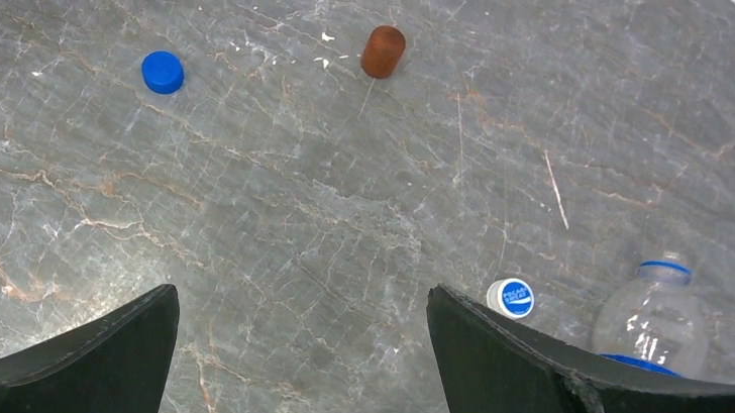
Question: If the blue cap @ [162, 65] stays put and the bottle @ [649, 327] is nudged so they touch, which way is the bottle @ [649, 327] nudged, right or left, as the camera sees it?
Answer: Left

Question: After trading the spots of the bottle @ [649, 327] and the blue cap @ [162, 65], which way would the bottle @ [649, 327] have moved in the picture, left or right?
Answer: Left

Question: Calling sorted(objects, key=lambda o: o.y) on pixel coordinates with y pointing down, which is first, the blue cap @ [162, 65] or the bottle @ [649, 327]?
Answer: The blue cap

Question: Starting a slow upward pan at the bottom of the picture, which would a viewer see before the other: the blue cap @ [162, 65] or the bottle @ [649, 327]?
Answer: The bottle

